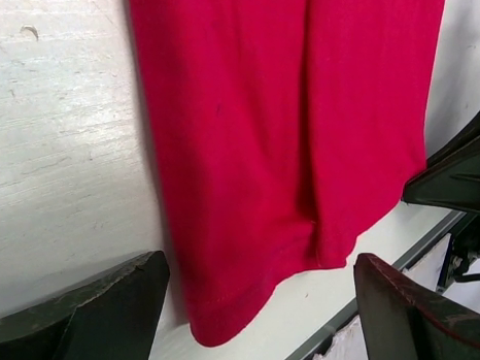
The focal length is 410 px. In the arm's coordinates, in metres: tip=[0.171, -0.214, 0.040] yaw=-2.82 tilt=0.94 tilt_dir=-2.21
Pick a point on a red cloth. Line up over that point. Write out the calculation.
Red cloth: pixel (284, 71)
Spot straight below the gripper: (227, 247)
Error right in the picture ≈ 0.040 m
Error up in the picture ≈ 0.064 m
Picture right, in the arm's axes = (cos(yaw), sin(yaw)) = (cos(-2.82), sin(-2.82)) = (-0.949, -0.316)
Picture up, in the arm's axes = (-sin(yaw), cos(yaw)) = (0.316, -0.949)
Move = error right × picture right + error up × picture up = 0.040 × (-0.949, -0.316) + 0.064 × (0.316, -0.949) = (-0.018, -0.073) m
Goal = tip + move = (0.171, -0.214) + (-0.018, -0.073) = (0.153, -0.287) m
Length of the move = √((-0.018)² + (-0.073)²) = 0.075 m
Lined up before the move (within 0.02 m)? 0.075 ≥ 0.02, so no
